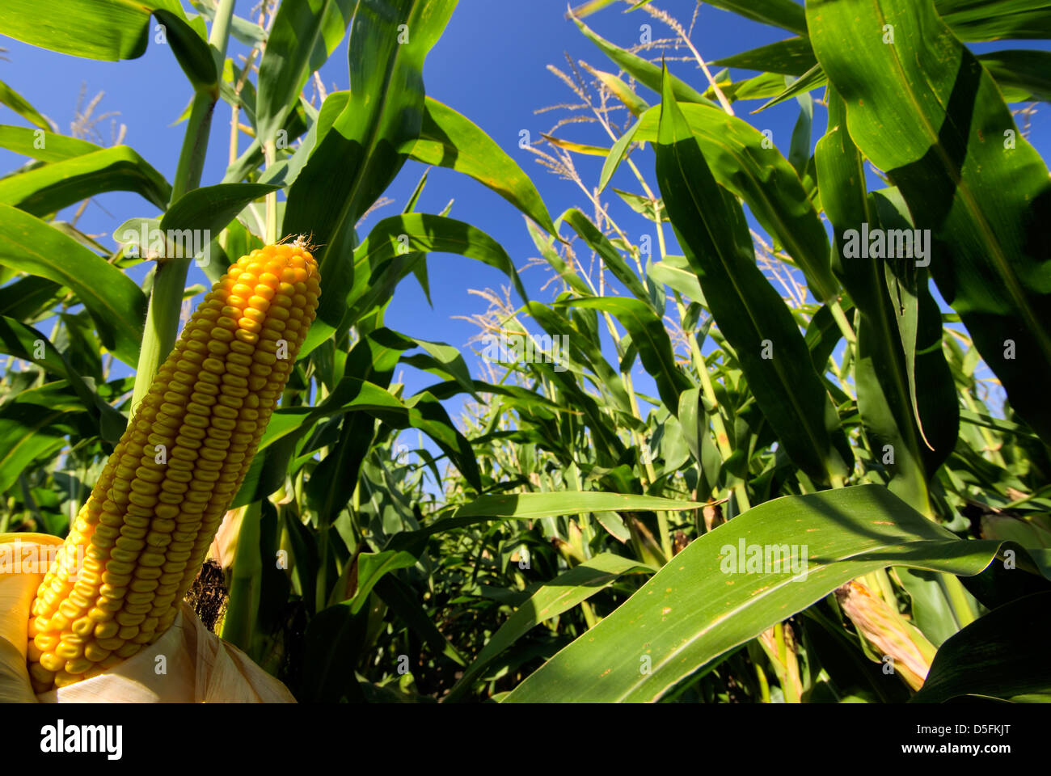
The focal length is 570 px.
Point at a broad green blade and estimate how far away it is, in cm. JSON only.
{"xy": [744, 590], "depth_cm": 37.1}
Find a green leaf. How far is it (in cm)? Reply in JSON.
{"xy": [749, 303], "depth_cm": 58.6}
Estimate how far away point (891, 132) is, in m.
0.46
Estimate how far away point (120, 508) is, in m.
0.37
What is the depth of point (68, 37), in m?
0.54
